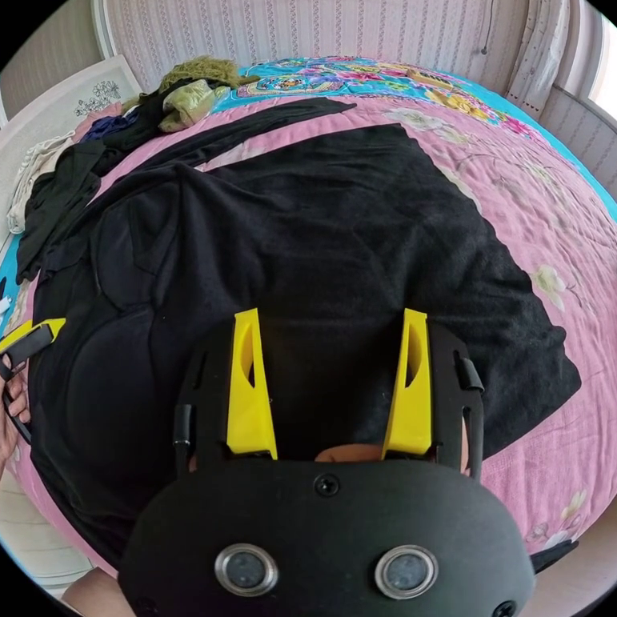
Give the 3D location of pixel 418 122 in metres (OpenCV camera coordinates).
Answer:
(0.238, -0.420, 0.357)

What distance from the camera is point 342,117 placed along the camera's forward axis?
1.231 ft

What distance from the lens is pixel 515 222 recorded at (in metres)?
0.229

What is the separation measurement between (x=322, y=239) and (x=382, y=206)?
9.0 cm

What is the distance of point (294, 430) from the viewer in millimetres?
153

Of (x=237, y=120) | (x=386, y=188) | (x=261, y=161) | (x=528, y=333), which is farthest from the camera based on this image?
(x=237, y=120)

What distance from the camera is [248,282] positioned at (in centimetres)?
21.8

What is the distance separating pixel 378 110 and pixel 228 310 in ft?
1.849

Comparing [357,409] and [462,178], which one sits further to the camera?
[462,178]

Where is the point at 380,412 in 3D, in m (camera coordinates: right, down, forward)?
(0.054, 0.080, 0.154)

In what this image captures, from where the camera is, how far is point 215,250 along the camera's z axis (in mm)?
228

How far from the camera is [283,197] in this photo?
0.889 ft

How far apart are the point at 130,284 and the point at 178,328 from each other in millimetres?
100

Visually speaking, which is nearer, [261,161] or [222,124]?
[261,161]

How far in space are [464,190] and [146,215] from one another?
461 millimetres

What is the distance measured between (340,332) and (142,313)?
0.204 m

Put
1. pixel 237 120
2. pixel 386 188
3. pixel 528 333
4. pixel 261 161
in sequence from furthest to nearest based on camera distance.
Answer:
pixel 237 120 → pixel 261 161 → pixel 386 188 → pixel 528 333

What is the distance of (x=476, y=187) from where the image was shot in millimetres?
259

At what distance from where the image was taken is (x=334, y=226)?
0.789ft

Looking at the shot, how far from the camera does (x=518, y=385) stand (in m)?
0.132

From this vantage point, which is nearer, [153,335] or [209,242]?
[153,335]

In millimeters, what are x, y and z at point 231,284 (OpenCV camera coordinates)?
(-77, -24, 217)

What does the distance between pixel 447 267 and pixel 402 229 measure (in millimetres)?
66
